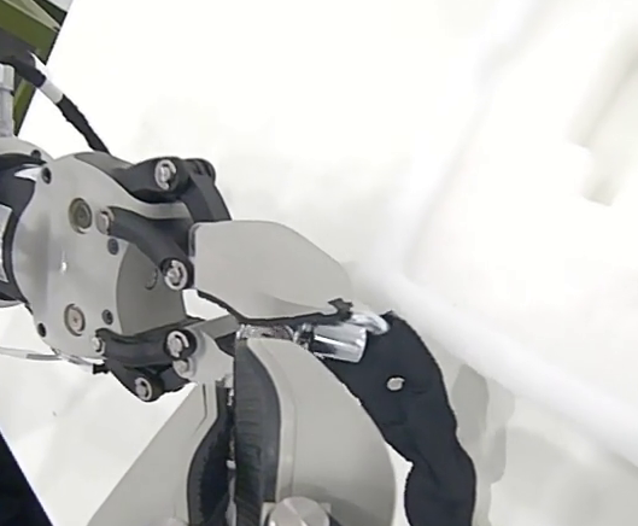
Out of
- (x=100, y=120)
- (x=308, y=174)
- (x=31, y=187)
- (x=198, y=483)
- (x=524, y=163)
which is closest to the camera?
(x=198, y=483)

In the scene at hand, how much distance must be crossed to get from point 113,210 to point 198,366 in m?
0.058

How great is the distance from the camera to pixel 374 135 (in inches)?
12.28

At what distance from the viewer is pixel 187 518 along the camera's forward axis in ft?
0.286

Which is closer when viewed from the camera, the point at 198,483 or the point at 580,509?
the point at 198,483

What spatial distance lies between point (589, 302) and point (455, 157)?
0.253 feet

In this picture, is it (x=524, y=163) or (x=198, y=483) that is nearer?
(x=198, y=483)

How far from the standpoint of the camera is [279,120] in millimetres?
349

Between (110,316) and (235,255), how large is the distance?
6.1 centimetres

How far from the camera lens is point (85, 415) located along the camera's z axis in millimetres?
402

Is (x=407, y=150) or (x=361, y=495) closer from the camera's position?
(x=361, y=495)

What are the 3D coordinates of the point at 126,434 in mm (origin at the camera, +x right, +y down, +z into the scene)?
(-137, 118, 375)

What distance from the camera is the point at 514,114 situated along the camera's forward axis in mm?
241

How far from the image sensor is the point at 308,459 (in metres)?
0.096

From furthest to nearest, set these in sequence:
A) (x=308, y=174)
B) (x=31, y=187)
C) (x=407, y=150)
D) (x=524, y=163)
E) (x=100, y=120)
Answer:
(x=100, y=120)
(x=308, y=174)
(x=407, y=150)
(x=524, y=163)
(x=31, y=187)

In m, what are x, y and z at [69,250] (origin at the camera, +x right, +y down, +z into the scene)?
(-0.093, -0.005, 0.206)

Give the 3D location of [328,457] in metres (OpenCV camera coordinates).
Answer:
(0.001, 0.034, 0.097)

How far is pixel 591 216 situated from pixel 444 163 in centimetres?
5.9

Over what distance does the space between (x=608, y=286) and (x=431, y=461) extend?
0.286 ft

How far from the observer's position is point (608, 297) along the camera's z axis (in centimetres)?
21.0

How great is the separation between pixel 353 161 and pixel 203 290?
15.9 cm

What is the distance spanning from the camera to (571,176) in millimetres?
227

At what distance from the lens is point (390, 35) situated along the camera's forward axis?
318 mm
